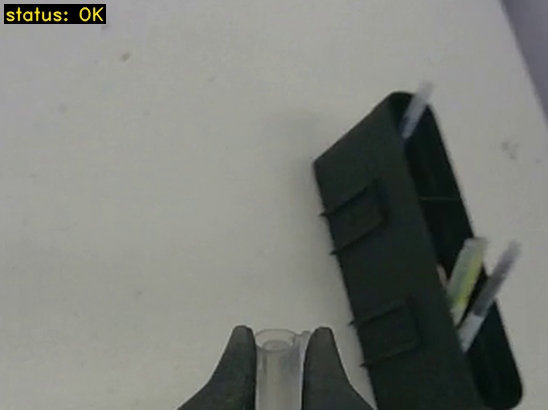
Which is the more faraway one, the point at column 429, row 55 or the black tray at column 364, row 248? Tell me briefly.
The point at column 429, row 55 is the more distant one.
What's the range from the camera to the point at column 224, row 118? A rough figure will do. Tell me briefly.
54 centimetres or so.
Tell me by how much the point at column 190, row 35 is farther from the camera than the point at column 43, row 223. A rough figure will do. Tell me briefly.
By about 13 centimetres.
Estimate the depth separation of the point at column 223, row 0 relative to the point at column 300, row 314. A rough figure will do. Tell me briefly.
Roughly 10 centimetres farther from the camera.
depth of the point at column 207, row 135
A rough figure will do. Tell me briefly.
I'd say 52 centimetres.
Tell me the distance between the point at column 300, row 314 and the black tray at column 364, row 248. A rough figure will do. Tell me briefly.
roughly 7 centimetres
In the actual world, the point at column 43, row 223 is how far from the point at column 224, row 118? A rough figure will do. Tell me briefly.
I'd say 17 centimetres.
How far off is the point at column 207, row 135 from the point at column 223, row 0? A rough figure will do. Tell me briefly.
My estimate is 14 centimetres.
